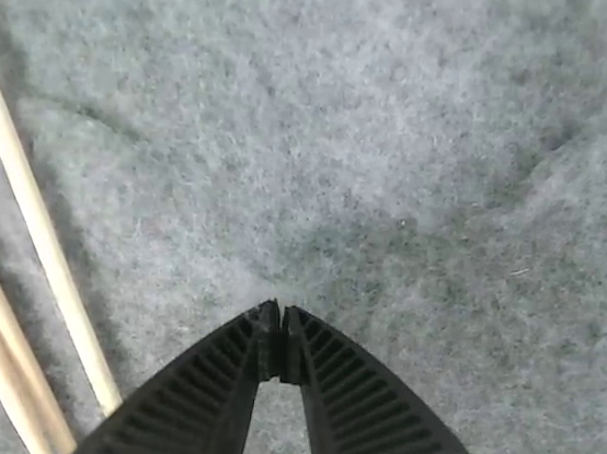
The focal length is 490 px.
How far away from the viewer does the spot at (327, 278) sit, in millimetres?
The depth is 142 millimetres.
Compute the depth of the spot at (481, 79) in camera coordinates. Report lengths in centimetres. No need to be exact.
Approximately 14 centimetres.
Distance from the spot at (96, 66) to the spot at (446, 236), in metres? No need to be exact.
About 0.11 metres.
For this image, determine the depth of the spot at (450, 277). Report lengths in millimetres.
142 millimetres or so.
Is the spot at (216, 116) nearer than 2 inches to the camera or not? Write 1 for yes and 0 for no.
0
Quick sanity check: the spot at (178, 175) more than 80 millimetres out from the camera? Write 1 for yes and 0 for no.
1
